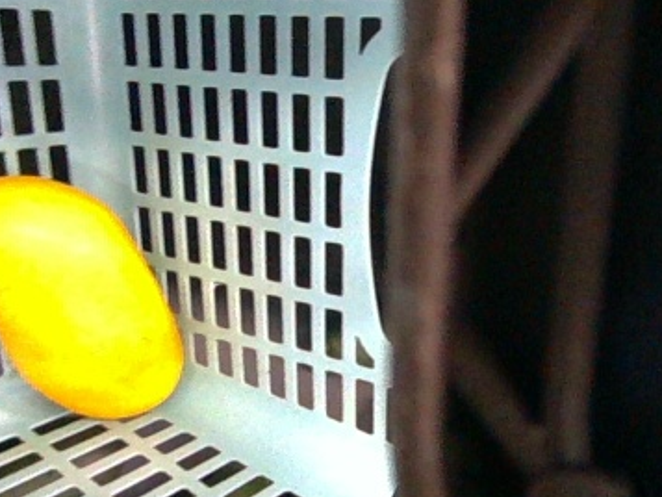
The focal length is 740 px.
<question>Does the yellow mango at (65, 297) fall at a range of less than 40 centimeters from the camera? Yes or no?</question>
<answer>Yes</answer>
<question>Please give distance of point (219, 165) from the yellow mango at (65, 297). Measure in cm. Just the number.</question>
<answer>7.2</answer>
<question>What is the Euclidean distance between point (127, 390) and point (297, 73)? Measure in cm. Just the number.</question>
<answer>13.4</answer>
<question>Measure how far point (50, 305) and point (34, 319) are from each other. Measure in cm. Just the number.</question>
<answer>0.8</answer>
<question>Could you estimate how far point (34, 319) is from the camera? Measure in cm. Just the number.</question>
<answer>26.5</answer>
